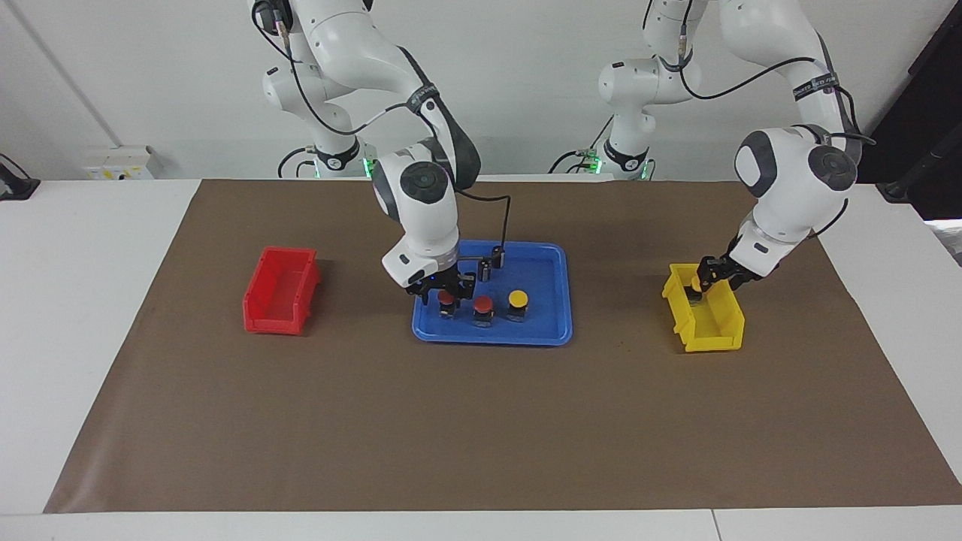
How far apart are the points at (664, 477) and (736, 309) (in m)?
0.374
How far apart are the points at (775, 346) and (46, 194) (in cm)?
177.6
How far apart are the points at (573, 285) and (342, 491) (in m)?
0.620
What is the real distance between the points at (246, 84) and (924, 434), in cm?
210.4
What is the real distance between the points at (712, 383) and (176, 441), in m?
1.022
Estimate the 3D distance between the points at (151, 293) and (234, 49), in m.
0.970
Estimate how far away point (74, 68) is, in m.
1.583
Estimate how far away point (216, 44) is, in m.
1.550
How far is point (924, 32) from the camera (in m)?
1.602
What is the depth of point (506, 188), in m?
1.229
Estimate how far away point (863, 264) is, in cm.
111.5
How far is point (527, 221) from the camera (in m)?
1.164
